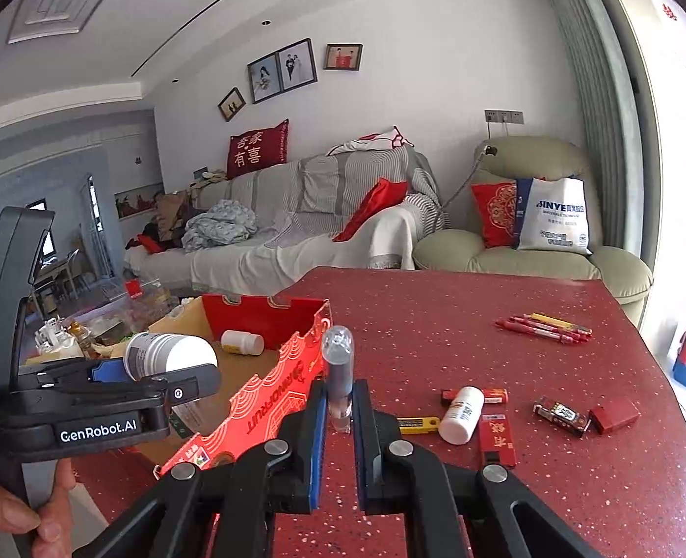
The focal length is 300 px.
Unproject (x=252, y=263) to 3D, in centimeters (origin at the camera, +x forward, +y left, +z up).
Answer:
(163.1, 49.8, 9.4)

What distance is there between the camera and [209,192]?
2528mm

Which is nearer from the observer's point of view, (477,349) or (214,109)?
(477,349)

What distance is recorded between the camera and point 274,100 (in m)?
2.226

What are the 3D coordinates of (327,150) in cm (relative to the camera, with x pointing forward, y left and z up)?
(217.6, 11.9, 98.7)

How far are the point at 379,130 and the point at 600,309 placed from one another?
1.909 m

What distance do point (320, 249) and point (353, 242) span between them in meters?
0.200

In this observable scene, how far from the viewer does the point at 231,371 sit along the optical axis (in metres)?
0.405

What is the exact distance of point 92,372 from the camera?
14.6 cm

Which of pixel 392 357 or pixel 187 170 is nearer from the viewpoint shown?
pixel 392 357

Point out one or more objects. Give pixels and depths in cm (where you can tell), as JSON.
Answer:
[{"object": "yellow cutter", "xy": [418, 425], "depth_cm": 26.7}, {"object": "red case", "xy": [615, 413]}, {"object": "dark lighter", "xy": [560, 414], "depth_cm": 22.9}, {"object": "red box", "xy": [496, 439], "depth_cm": 22.7}, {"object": "marker", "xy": [337, 368], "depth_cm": 9.7}]

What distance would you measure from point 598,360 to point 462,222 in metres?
1.631

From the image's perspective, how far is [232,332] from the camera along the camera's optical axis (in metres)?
0.442

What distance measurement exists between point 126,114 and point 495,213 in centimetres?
472.9

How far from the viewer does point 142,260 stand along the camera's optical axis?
2309mm

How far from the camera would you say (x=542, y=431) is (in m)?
0.229

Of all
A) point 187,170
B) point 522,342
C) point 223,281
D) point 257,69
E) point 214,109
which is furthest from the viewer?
point 187,170

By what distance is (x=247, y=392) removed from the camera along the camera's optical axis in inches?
9.22
